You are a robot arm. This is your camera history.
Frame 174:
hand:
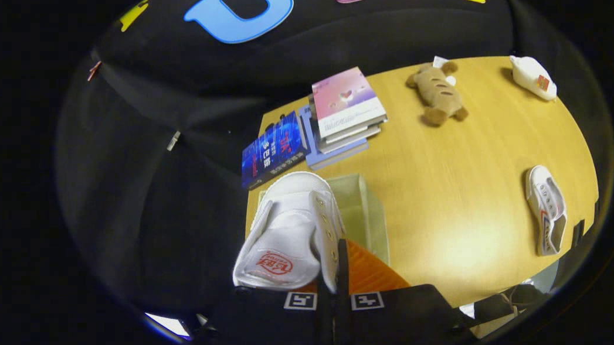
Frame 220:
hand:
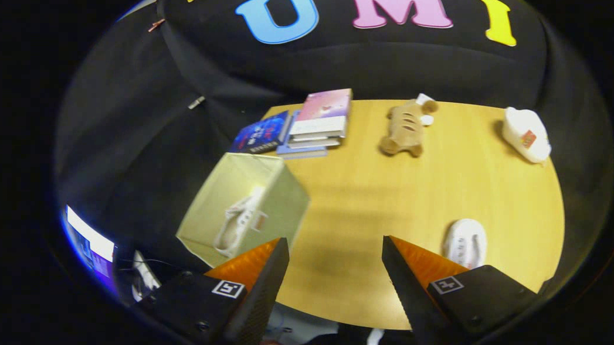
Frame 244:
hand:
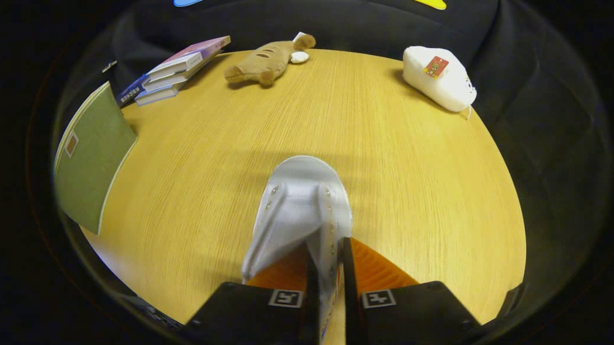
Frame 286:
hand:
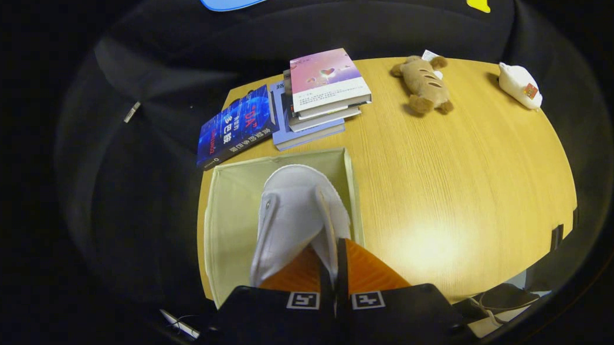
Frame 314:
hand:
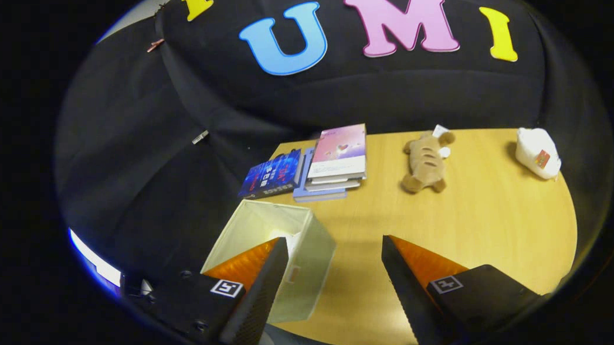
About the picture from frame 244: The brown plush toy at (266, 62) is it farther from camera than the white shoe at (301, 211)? yes
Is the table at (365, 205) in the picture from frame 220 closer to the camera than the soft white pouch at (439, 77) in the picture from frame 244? no
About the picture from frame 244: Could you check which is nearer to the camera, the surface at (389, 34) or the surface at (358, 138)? the surface at (358, 138)
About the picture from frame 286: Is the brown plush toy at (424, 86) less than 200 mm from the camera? no
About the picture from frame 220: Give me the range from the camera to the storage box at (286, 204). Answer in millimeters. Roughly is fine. around 400 mm
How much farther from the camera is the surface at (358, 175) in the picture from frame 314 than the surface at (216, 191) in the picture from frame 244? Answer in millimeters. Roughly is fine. 256 mm
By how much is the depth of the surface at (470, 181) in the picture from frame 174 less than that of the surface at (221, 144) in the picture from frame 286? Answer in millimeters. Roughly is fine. 164 mm
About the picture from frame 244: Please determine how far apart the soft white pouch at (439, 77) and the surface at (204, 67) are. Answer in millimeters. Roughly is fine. around 648 mm
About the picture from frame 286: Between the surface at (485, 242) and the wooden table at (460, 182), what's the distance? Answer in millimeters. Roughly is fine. around 159 mm
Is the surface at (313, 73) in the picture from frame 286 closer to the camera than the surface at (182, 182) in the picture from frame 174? yes
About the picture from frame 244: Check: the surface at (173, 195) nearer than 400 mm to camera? yes
